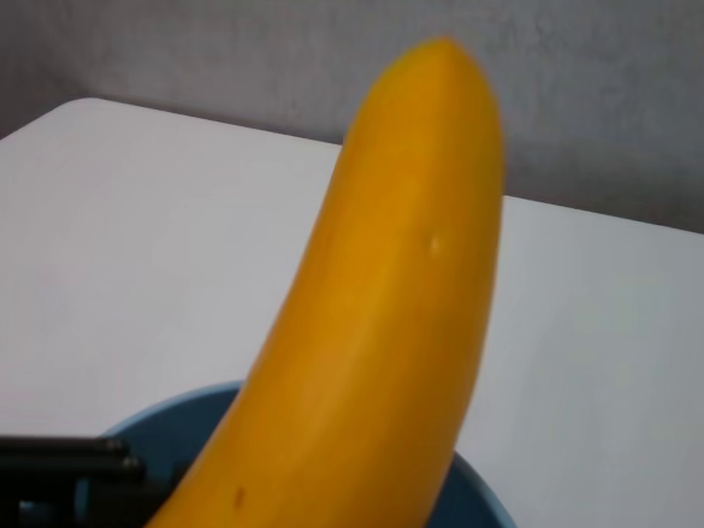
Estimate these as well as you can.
<question>Does the spot at <78, 237> appear deeper in the image than the spot at <72, 27>? (yes/no)</question>
<answer>no</answer>
<question>The spot at <205, 71> or the spot at <235, 248>: which one is nearer the camera?</question>
<answer>spot at <235, 248></answer>
<question>I'm wondering how far the spot at <72, 27> is from the spot at <534, 485>. Report lengths in m. Digits only.</question>
<answer>0.590</answer>
<question>is the spot at <534, 485> further away than 0.6 meters from cam
(yes/no)</question>
<answer>no</answer>
<question>What's the z-distance of the spot at <397, 42> from the camera in m? Digits only.</question>
<answer>0.539</answer>
<question>Let me know the depth of the spot at <295, 245>. Report lengths in m. Digits only.</question>
<answer>0.517</answer>
<question>Give the 3D distance separating the spot at <235, 248> and the spot at <397, 42>. Report lengths in m. Digits only.</question>
<answer>0.192</answer>
<question>How far apart, point to point, are the spot at <295, 245> and the spot at <78, 237> in m? Digits only.</question>
<answer>0.167</answer>
